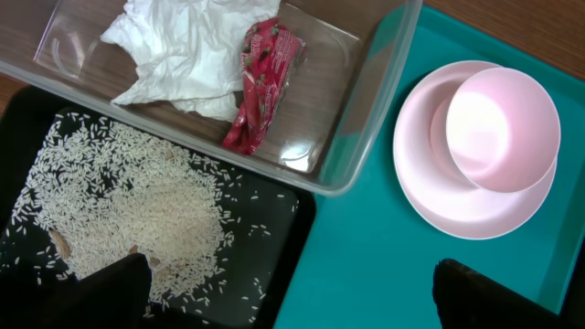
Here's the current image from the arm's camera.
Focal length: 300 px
Measured along the approach axis, the fingertips are short of the black tray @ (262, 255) by 158 mm.
Right now, the white napkin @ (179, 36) is 241 mm from the gripper tips.
The approach depth from the fingertips to the red wrapper is about 208 mm.
Counting only the direction the gripper points, the plate @ (473, 213) is ahead of the jaw tips by 196 mm.
You point straight at the red wrapper after moving 18 mm to the left and 49 mm up.
The plate @ (473, 213) lies to the gripper's right.
